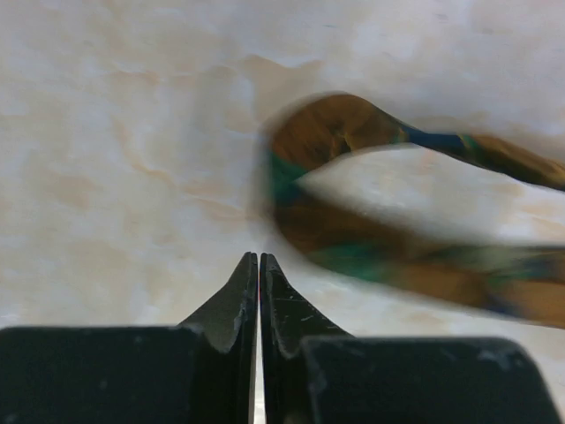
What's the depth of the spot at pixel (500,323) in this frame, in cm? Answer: ~19 centimetres
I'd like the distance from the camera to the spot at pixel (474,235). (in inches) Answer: ~7 inches
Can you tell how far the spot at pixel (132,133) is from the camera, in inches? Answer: ~6 inches
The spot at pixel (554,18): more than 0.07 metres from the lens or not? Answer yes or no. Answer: yes
